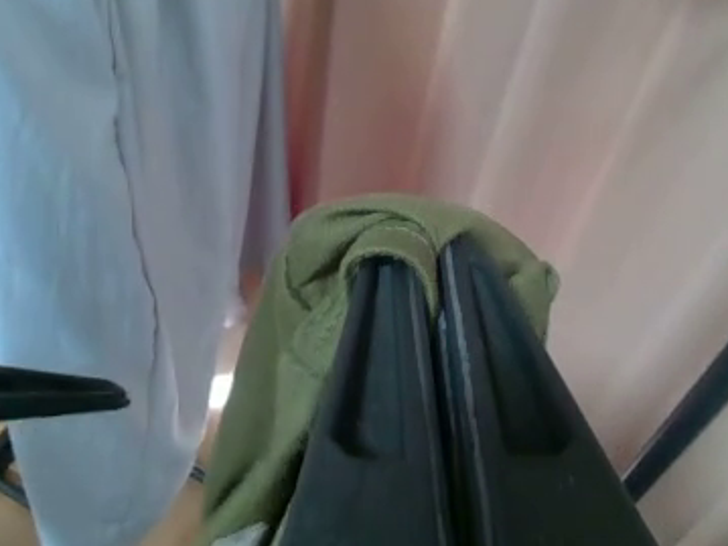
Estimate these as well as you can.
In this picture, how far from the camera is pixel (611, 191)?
approximately 23.0 inches
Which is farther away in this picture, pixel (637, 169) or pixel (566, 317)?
pixel (566, 317)
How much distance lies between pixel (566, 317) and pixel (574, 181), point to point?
approximately 6.4 inches
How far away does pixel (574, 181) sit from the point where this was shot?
approximately 23.4 inches
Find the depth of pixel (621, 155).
approximately 22.0 inches
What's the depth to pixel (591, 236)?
approximately 24.3 inches
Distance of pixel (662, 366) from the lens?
approximately 26.1 inches
